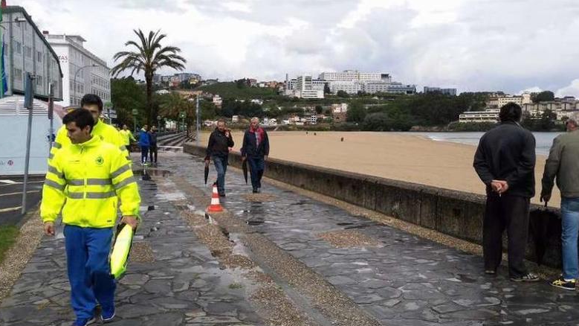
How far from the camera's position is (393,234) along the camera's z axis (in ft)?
28.1

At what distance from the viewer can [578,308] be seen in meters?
5.03

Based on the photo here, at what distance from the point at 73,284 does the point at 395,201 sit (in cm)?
660

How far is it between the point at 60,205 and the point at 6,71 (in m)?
59.4

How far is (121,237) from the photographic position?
4469 millimetres

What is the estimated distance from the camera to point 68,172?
14.4 feet

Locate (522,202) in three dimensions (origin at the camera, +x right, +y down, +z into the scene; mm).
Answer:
(2364, 403, 5912)

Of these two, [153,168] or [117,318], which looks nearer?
[117,318]

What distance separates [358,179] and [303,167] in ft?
12.7

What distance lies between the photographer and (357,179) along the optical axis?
38.7ft

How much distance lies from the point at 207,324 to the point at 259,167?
909 centimetres

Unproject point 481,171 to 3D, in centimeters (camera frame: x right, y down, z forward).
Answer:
(198, 9, 603)

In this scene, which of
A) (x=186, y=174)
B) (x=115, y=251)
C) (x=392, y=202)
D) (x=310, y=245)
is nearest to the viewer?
(x=115, y=251)

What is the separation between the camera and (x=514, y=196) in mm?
5904

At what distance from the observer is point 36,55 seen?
226 feet

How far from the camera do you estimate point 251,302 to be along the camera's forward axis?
206 inches

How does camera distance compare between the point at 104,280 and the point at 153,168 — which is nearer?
the point at 104,280

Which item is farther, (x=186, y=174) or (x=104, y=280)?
(x=186, y=174)

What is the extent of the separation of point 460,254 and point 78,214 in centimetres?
467

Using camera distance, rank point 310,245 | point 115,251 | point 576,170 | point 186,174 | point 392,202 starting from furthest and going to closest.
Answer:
1. point 186,174
2. point 392,202
3. point 310,245
4. point 576,170
5. point 115,251

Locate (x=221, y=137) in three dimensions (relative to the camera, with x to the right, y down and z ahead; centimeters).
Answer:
(-155, -59, 1345)

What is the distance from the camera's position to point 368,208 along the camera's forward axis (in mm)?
11214

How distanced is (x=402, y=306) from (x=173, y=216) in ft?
19.5
